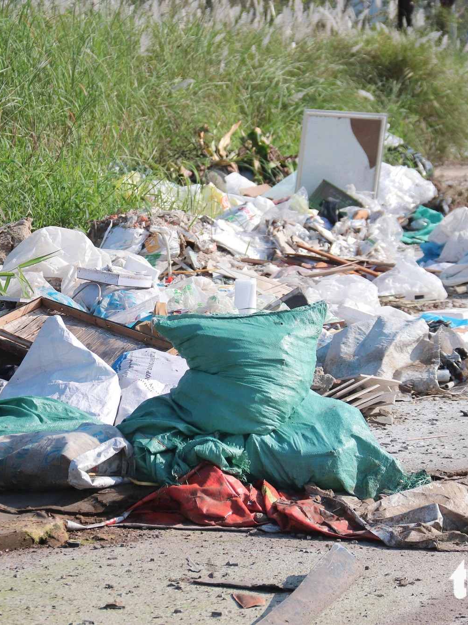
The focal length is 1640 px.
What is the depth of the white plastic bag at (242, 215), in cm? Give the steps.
Opposite edges: (225, 210), (257, 225)
True size ≈ 31.1 cm
Apparent size = √((257 − 225)² + (225 − 210)²) = 35 px
Distance from the camera = focal length × true size ÷ apparent size = 1640 × 31.1 ÷ 35 = 1457.3 cm
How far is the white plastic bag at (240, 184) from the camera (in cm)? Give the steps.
Opposite edges: (226, 184), (256, 184)
True size ≈ 31.1 cm
Apparent size = 256 − 226 = 30 px
Distance from the camera = focal length × true size ÷ apparent size = 1640 × 31.1 ÷ 30 = 1700.1 cm
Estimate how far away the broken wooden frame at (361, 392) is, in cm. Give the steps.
Opposite edges: (326, 392), (392, 403)
True size ≈ 32.9 cm
Apparent size = √((392 − 326)² + (403 − 392)²) = 67 px
Distance from the camera = focal length × true size ÷ apparent size = 1640 × 32.9 ÷ 67 = 805.3 cm
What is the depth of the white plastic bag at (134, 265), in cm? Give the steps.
Opposite edges: (104, 250), (156, 280)
True size ≈ 39.0 cm
Apparent size = √((156 − 104)² + (280 − 250)²) = 60 px
Distance from the camera = focal length × true size ÷ apparent size = 1640 × 39.0 ÷ 60 = 1066.0 cm
